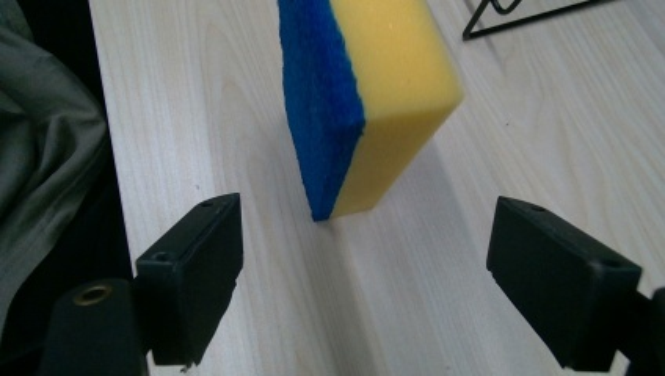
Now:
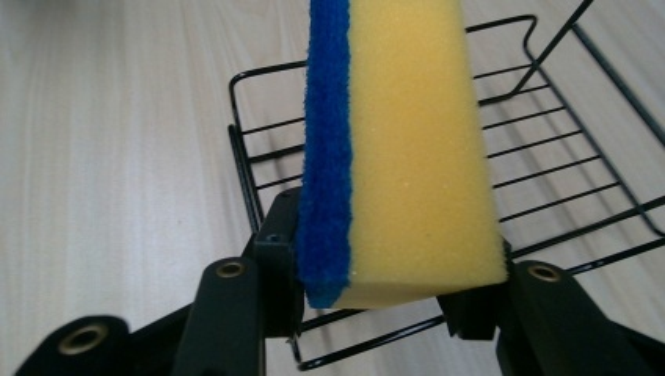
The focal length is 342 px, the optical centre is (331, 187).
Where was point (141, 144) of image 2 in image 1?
out of view
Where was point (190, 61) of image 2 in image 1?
out of view
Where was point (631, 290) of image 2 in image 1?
out of view
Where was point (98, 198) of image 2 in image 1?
out of view
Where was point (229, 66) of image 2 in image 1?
out of view
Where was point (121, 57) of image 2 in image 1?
out of view
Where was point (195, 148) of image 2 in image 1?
out of view
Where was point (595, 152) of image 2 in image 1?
out of view
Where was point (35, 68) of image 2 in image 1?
out of view
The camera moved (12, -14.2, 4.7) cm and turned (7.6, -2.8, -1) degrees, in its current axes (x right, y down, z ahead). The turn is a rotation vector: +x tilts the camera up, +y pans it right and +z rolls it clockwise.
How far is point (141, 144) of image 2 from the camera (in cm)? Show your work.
In image 1: out of view, so can't triangulate
Depth by eye ≈ 22.7 cm
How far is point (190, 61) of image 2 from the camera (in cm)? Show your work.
In image 1: out of view, so can't triangulate
Depth by eye ≈ 25.7 cm
